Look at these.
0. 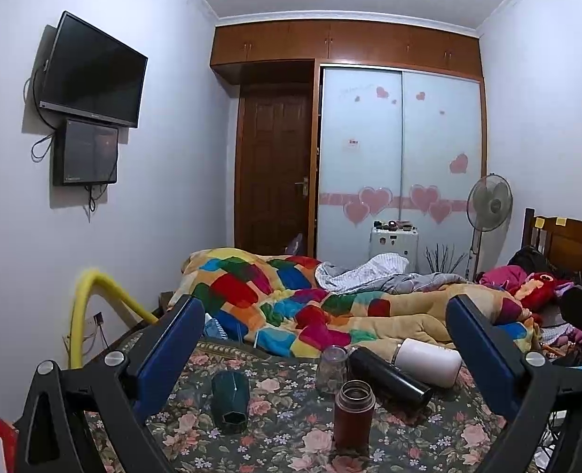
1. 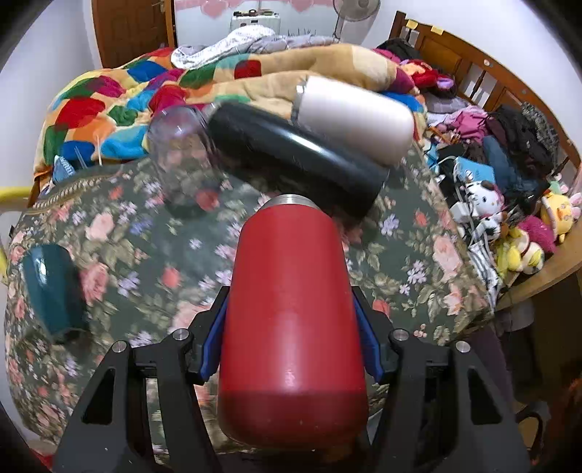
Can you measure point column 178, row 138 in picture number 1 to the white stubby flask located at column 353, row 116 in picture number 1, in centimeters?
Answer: 17.2
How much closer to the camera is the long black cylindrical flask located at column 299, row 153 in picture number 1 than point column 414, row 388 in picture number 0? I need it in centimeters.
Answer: 24.3
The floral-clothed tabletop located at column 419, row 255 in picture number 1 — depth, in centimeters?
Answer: 21.4
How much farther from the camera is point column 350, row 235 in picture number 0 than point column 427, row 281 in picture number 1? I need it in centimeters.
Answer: 222.2
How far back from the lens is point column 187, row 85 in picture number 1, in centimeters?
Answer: 50.3
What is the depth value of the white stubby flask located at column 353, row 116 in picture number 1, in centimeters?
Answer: 20.7
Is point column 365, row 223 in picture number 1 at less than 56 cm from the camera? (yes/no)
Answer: Yes
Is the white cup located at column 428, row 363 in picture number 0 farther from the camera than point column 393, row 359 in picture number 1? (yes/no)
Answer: Yes
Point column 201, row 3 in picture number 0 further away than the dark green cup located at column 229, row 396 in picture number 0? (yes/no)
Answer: Yes
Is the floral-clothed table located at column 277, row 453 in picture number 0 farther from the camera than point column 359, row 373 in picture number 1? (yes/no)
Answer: Yes
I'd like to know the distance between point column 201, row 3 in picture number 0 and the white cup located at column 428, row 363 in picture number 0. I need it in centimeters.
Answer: 281.2
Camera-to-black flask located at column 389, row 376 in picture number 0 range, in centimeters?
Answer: 47.7
